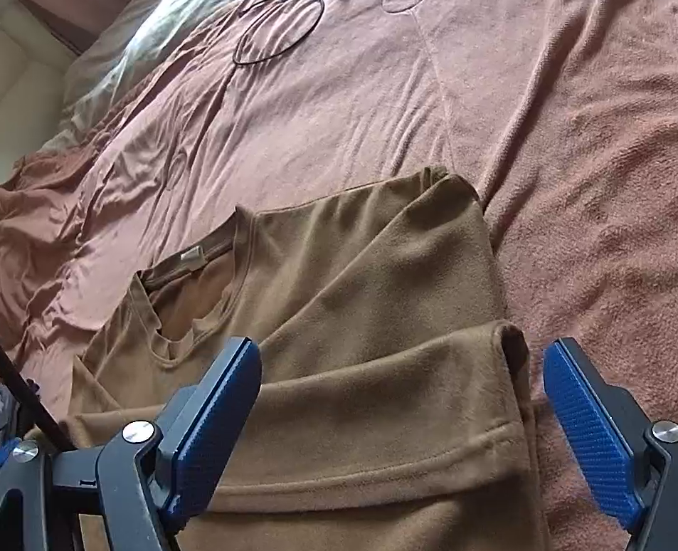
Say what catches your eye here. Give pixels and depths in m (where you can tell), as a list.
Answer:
- tan T-shirt (363,315)
- brown bedspread (656,144): 0.210 m

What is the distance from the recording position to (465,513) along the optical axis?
0.597 feet

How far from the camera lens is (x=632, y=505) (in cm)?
5.9

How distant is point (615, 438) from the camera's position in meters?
0.071

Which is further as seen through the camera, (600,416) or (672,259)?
(672,259)

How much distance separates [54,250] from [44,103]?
2.842 ft

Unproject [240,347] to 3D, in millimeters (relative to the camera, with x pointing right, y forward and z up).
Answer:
(-26, 117, -19)

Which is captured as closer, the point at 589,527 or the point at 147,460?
the point at 147,460

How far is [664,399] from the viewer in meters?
0.155

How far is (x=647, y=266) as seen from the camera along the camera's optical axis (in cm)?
18.8

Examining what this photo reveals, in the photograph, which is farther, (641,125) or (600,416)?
(641,125)

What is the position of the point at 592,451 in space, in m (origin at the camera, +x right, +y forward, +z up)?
(0.052, 0.080, -0.040)

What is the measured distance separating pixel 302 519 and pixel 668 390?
201 mm

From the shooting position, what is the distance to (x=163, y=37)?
2.695 feet

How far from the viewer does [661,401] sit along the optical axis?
156 millimetres

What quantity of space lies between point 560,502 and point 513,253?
5.69 inches

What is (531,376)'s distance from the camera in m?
0.207

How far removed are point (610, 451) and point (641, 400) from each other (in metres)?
0.124
